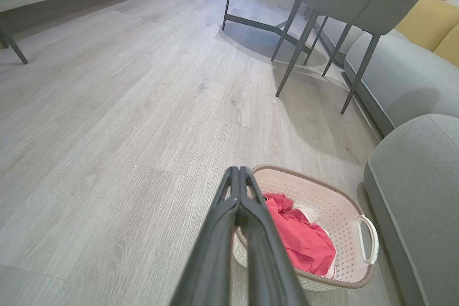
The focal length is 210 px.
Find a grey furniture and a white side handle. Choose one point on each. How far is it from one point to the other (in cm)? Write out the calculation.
Grey furniture: at (440, 171), depth ≈ 47.0 cm
White side handle: at (363, 219), depth ≈ 47.9 cm
Difference in the image plane ≈ 21.5 cm
Depth difference = 47.9 − 47.0 = 0.9 cm
Total distance = √(difference in the image plane² + depth difference²) = √(21.5² + 0.9²) = 21.5 cm
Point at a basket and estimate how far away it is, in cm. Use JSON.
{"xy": [340, 219], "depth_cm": 53.4}
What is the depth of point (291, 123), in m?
0.959
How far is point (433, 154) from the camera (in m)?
0.500
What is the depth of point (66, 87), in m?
0.773
